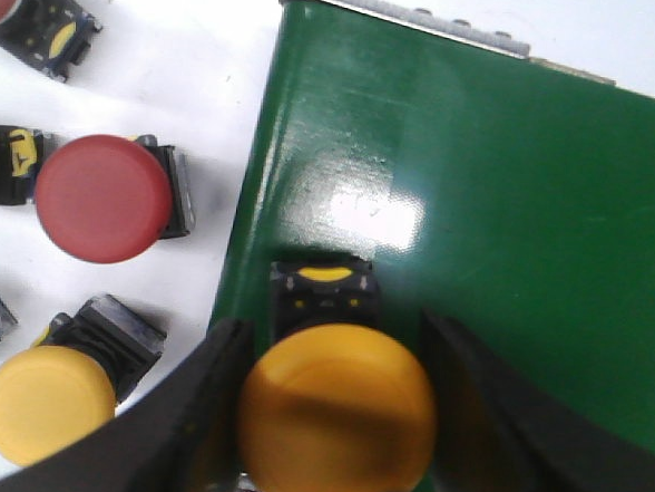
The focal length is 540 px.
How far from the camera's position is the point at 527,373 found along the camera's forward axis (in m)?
0.189

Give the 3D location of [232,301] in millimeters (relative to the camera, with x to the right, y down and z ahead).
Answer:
(-30, 18, 176)

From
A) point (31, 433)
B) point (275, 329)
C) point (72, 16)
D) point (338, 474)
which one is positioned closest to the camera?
point (338, 474)

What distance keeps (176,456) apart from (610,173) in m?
0.167

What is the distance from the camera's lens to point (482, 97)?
17.6 centimetres

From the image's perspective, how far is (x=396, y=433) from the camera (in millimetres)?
105

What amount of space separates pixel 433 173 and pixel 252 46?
107 mm

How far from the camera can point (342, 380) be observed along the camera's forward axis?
0.342 feet

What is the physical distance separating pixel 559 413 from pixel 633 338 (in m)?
0.130

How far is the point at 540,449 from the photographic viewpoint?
7.2 cm

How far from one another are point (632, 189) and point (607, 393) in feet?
0.233

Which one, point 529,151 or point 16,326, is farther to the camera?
point 16,326

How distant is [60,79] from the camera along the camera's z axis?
0.224m

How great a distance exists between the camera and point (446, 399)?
10.9 centimetres

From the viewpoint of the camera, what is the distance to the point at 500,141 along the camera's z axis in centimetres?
17.8

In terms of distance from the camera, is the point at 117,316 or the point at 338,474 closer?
the point at 338,474

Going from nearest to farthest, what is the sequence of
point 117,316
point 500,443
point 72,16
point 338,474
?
point 500,443 → point 338,474 → point 72,16 → point 117,316

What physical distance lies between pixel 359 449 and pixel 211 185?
0.159 meters

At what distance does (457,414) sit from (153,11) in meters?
0.205

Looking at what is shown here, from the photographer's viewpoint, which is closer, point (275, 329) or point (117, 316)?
point (275, 329)

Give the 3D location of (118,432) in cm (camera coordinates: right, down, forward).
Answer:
(-2.8, 2.5, 7.6)

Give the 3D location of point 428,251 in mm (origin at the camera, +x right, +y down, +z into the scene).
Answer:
(33, 2, 180)

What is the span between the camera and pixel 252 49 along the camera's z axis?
23.4cm
